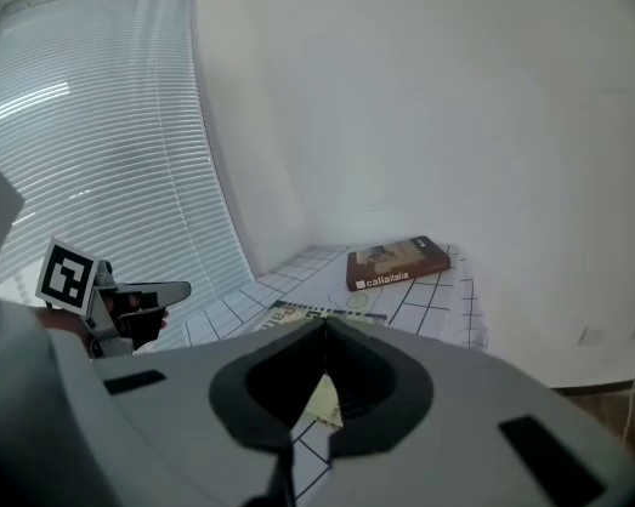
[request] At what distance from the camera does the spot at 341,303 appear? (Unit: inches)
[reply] about 15.5 in
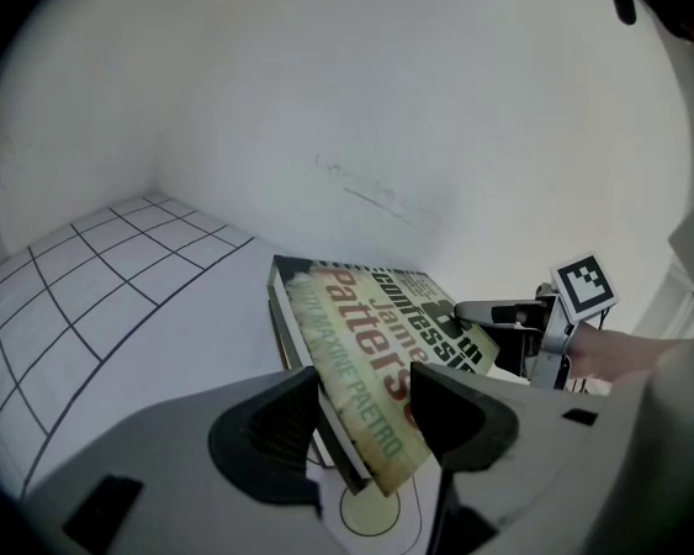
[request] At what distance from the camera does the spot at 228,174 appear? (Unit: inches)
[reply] about 9.4 in
